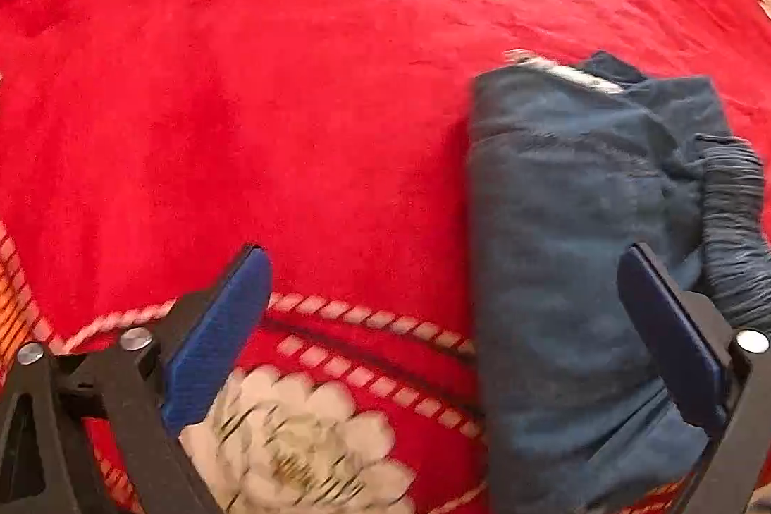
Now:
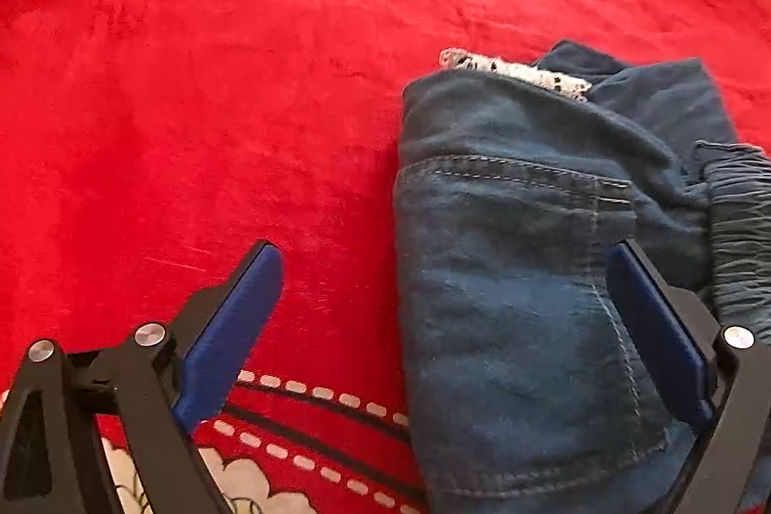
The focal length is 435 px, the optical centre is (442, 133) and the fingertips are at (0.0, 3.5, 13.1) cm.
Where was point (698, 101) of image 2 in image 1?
[705, 112]
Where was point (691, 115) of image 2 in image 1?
[697, 122]
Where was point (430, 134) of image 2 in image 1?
[501, 115]
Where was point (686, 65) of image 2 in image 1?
[697, 81]
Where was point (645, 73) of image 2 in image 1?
[663, 84]
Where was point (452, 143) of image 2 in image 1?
[518, 123]
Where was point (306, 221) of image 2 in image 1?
[388, 180]
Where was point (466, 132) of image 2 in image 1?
[529, 114]
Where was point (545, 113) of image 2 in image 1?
[589, 105]
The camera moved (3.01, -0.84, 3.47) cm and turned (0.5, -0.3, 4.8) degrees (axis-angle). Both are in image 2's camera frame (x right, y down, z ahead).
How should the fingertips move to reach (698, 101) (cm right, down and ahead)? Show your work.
Same point in image 1: (705, 112)
Lens distortion: too large to triangulate
Depth ≈ 20.2 cm
Right of the camera ≈ 13.6 cm
Down from the camera ≈ -1.7 cm
Offset = (right, down, depth) − fingertips = (13.6, -1.7, 20.2) − (0.0, 3.5, 13.1) = (13.6, -5.2, 7.1) cm
If I closed now, would that point be between the fingertips? no
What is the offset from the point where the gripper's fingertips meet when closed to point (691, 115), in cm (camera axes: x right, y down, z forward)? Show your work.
Same point in image 1: (697, 122)
Lens distortion: too large to triangulate
Depth ≈ 19.7 cm
Right of the camera ≈ 12.7 cm
Down from the camera ≈ -0.9 cm
Offset = (right, down, depth) − fingertips = (12.7, -0.9, 19.7) − (0.0, 3.5, 13.1) = (12.7, -4.4, 6.6) cm
If I closed now, would that point be between the fingertips? no
